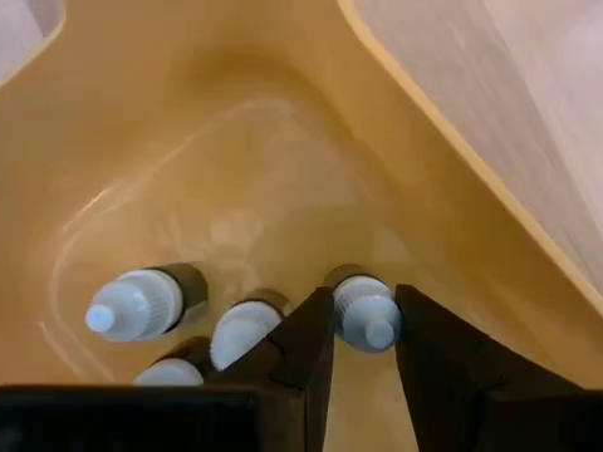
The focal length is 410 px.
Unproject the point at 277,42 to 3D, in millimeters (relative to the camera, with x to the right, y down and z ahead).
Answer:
(-7, -53, 117)

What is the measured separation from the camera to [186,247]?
135 mm

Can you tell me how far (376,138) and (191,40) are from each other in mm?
58

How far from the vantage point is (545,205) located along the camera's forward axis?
137mm

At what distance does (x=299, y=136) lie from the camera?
0.446 ft

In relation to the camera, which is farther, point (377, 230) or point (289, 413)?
point (377, 230)

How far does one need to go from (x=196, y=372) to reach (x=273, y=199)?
5.8 centimetres

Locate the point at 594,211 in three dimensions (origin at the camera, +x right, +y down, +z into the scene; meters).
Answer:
(0.103, -0.005, 0.136)

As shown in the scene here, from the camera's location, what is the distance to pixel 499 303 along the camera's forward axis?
122 millimetres

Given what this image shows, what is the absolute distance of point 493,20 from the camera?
0.141 m

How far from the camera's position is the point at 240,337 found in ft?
0.317

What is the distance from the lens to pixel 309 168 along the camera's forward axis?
0.445 feet

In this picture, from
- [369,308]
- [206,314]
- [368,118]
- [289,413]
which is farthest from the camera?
[206,314]

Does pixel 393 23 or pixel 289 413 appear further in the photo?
pixel 393 23

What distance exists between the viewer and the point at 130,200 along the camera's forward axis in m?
0.136

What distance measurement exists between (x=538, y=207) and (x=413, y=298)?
3.00 inches

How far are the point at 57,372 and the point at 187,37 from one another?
0.109m
